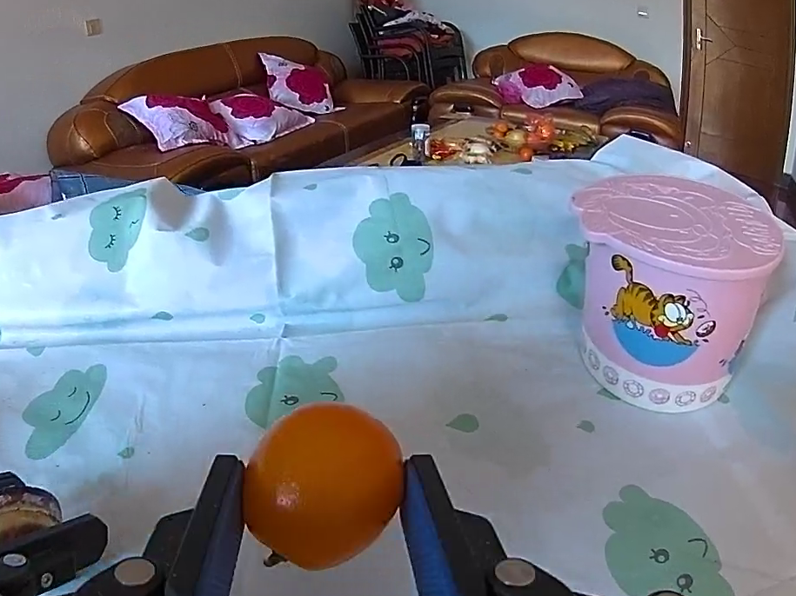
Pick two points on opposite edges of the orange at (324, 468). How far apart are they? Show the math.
True size: about 3.7 cm
Edge pixels: (324, 402), (324, 569)
Size in the image = 569 - 402 = 167 px
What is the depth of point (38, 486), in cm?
20.8
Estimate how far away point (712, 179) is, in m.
0.278
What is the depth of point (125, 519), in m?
0.190
